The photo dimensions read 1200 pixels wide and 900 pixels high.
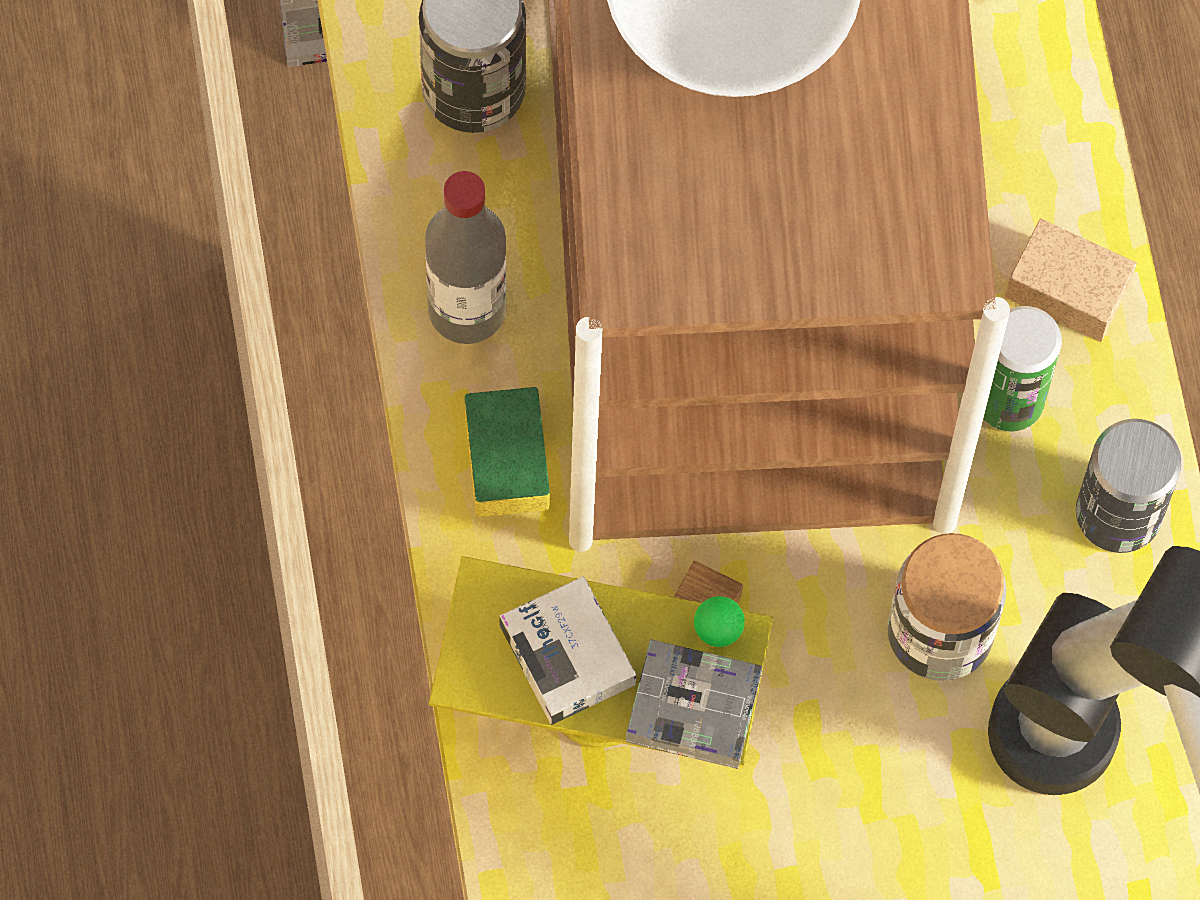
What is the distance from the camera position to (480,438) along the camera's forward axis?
12.548ft

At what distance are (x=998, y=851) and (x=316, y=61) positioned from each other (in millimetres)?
1474

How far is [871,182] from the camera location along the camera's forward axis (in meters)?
3.469

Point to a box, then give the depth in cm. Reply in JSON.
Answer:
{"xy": [694, 704], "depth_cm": 367.6}

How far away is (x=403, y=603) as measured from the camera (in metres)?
4.762

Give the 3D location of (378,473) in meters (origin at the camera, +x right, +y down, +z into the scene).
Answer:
(-0.209, 0.022, 4.805)

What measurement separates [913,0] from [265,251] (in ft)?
4.824

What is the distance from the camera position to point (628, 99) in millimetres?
3488

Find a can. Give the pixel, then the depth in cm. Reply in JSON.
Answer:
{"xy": [1023, 369], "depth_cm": 375.3}

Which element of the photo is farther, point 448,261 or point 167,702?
point 167,702

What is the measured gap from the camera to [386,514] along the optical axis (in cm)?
479.1

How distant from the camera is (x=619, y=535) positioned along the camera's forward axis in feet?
12.583

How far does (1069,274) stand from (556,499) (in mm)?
426

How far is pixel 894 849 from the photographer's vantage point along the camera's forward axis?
376.3 centimetres

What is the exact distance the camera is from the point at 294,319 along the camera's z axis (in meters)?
4.857

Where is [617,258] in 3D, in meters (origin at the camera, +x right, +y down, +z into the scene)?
(0.012, -0.129, 3.447)

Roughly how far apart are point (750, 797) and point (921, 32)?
61.6 cm

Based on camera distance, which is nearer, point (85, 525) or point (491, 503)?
point (491, 503)

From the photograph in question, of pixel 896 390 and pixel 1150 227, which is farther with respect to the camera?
pixel 1150 227
